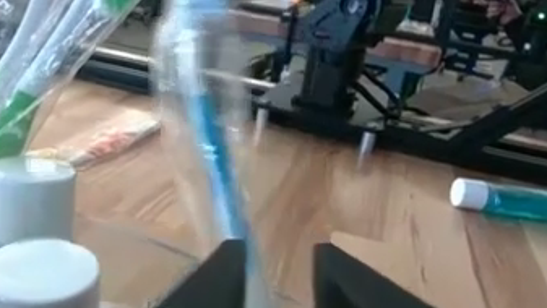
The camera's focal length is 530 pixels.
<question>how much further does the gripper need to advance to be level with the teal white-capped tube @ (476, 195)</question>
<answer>287 mm.</answer>
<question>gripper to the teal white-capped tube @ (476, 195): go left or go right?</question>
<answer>Right.</answer>
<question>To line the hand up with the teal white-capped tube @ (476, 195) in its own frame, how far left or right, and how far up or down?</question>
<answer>183 mm to the right, 94 mm down.</answer>
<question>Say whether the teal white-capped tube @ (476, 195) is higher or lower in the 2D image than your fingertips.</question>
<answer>Higher.</answer>
